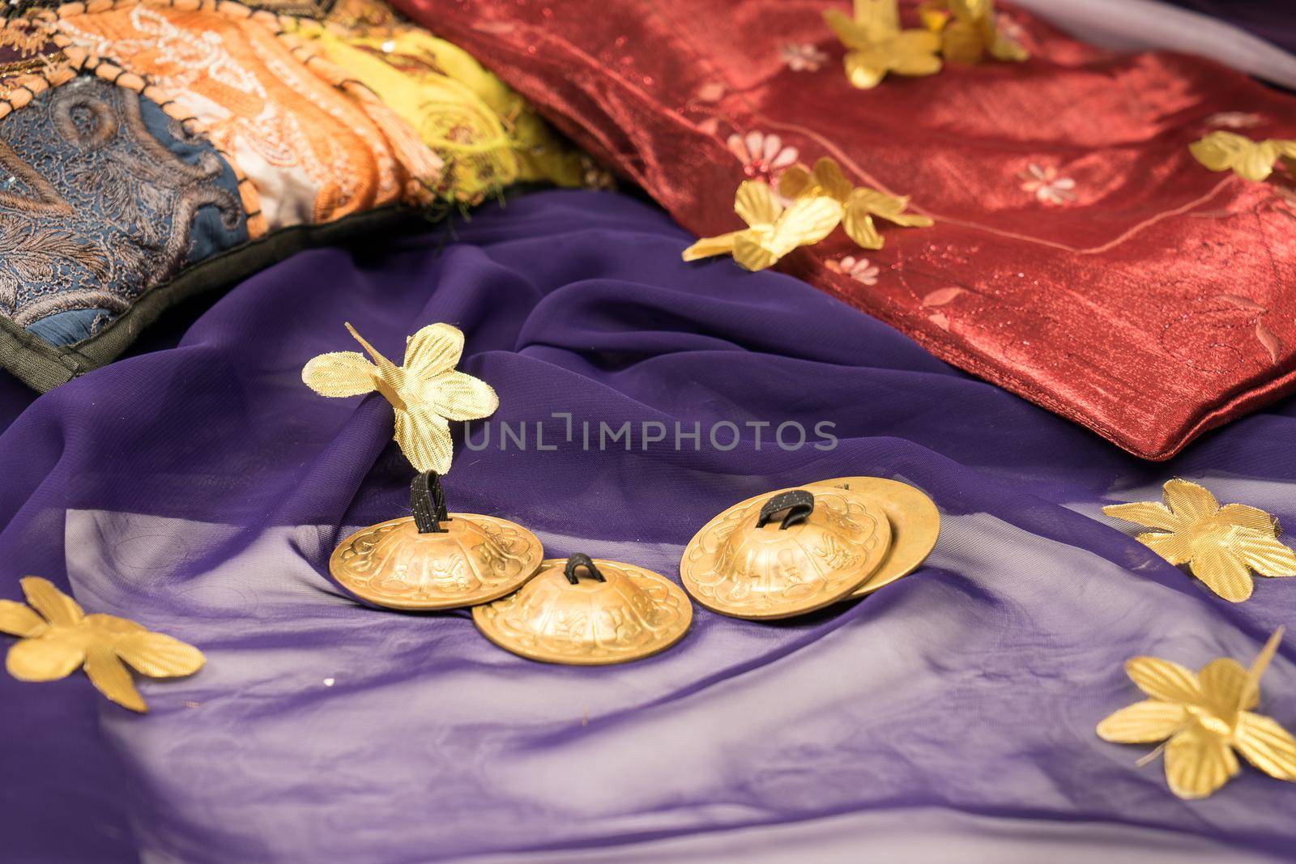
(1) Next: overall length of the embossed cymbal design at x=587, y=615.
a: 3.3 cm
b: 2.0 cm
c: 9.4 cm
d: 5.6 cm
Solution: d
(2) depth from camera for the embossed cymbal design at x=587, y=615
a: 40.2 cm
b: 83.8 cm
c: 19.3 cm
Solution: a
